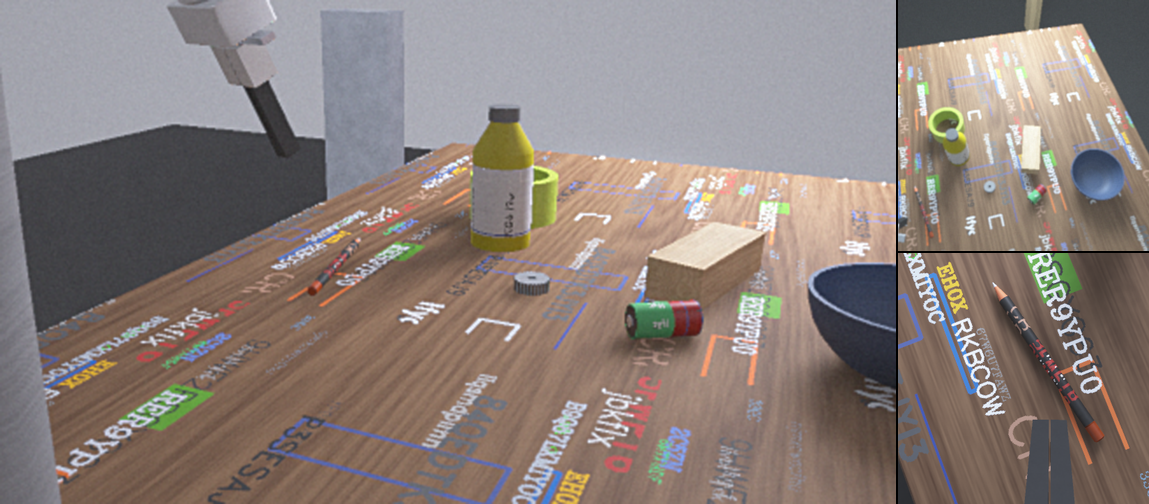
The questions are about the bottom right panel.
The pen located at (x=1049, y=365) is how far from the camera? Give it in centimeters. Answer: 25 cm
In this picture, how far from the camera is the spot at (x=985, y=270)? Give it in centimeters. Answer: 27 cm
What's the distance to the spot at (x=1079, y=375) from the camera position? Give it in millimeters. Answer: 259 mm
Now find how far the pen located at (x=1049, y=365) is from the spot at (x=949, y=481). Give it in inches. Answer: 4 in
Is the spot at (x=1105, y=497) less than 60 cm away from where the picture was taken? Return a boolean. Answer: true
